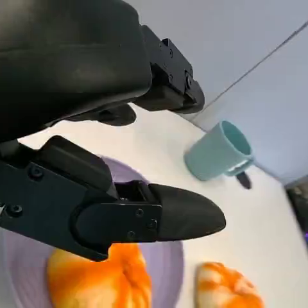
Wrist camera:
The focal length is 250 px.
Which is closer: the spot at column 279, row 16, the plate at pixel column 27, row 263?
The plate at pixel column 27, row 263.
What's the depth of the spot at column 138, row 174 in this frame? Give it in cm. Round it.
Approx. 33 centimetres.
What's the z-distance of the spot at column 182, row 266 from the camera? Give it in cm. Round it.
Approx. 29 centimetres.
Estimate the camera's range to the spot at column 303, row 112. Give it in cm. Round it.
Approx. 53 centimetres.
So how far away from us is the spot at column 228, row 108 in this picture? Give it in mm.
Approx. 534 millimetres.
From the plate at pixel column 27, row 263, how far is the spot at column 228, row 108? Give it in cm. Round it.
Approx. 46 centimetres.
